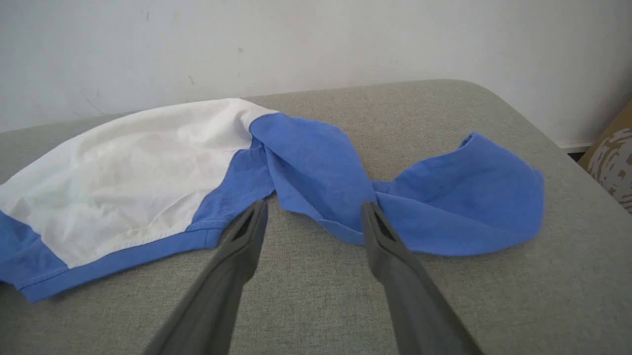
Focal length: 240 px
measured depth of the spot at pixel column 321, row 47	47 centimetres
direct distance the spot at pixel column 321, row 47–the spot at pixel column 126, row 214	44 centimetres
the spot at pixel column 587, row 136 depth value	63 centimetres
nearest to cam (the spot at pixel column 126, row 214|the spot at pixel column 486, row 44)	the spot at pixel column 126, row 214
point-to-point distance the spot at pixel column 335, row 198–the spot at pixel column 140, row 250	17 centimetres
